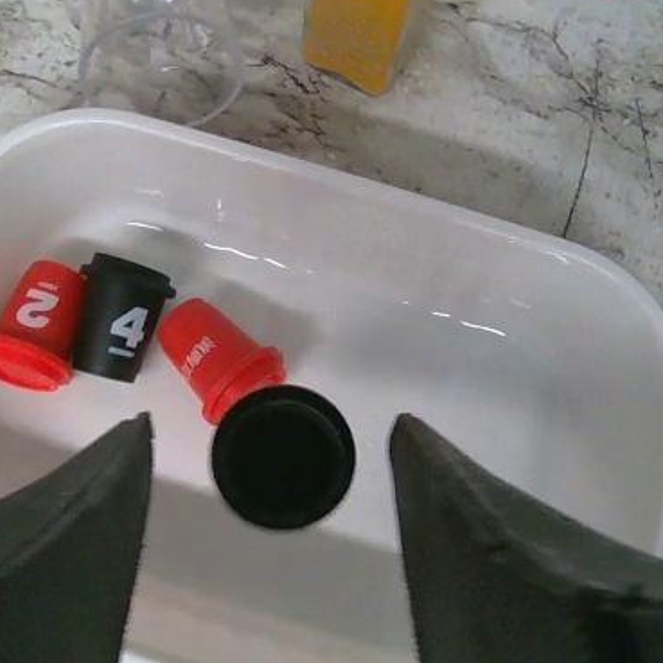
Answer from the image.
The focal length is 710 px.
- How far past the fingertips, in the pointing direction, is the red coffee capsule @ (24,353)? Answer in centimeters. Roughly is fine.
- about 7 centimeters
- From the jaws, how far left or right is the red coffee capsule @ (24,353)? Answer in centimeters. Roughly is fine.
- left 8 centimeters
